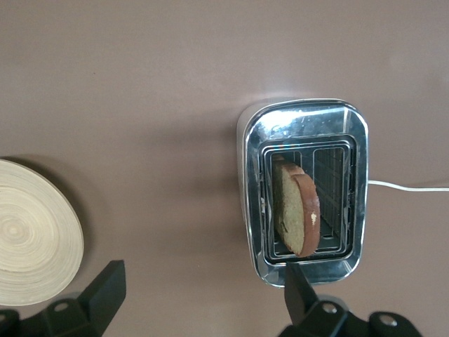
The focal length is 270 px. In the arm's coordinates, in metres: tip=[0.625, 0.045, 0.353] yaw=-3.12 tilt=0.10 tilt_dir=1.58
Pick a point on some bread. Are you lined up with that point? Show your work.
Bread: pixel (295, 198)
Going straight down, the gripper lands at: (218, 160)
Offset right in the picture ≈ 0.090 m
Offset up in the picture ≈ -0.006 m
Picture right, in the arm's axes = (cos(yaw), sin(yaw)) = (cos(-3.12), sin(-3.12)) = (-1.000, -0.022)
Picture up, in the arm's axes = (-sin(yaw), cos(yaw)) = (0.022, -1.000)
Move = offset right × picture right + offset up × picture up = 0.090 × (-1.000, -0.022) + (-0.006) × (0.022, -1.000) = (-0.090, 0.004) m
New position = tip + move = (0.625, 0.045) + (-0.090, 0.004) = (0.535, 0.049) m
Length of the move = √((-0.090)² + 0.004²) = 0.090 m
Lined up (within 0.02 m)? 0.090 ≥ 0.02, so no
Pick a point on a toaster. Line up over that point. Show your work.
Toaster: pixel (320, 135)
Going straight down, the gripper lands at: (218, 160)
Offset right in the picture ≈ 0.123 m
Offset up in the picture ≈ 0.061 m
Picture right, in the arm's axes = (cos(yaw), sin(yaw)) = (cos(-3.12), sin(-3.12)) = (-1.000, -0.022)
Picture up, in the arm's axes = (-sin(yaw), cos(yaw)) = (0.022, -1.000)
Move = offset right × picture right + offset up × picture up = 0.123 × (-1.000, -0.022) + 0.061 × (0.022, -1.000) = (-0.122, -0.064) m
New position = tip + move = (0.625, 0.045) + (-0.122, -0.064) = (0.503, -0.019) m
Length of the move = √((-0.122)² + (-0.064)²) = 0.138 m
Lined up before the move (within 0.02 m)? 0.138 ≥ 0.02, so no
